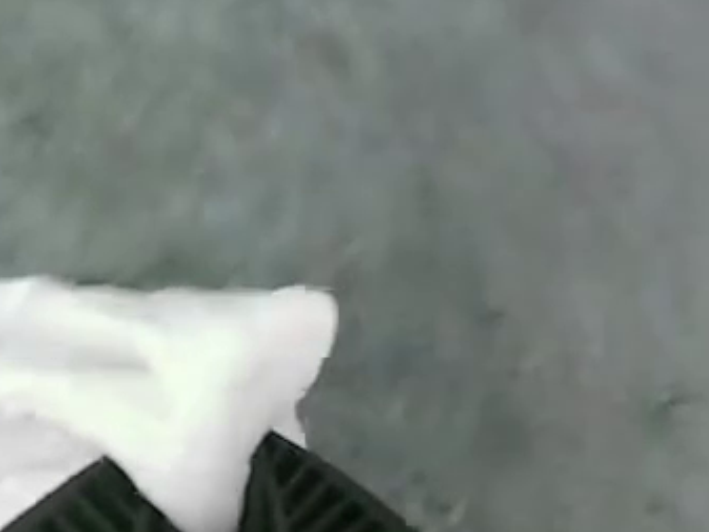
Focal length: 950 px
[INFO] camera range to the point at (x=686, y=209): 27.7 cm
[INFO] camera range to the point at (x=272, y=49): 22.4 cm
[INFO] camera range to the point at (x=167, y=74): 21.1 cm
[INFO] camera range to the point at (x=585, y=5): 27.1 cm
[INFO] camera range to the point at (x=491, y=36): 25.4 cm
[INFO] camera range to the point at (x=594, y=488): 25.0 cm
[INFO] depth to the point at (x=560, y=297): 25.3 cm
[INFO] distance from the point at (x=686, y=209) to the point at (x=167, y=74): 15.2 cm
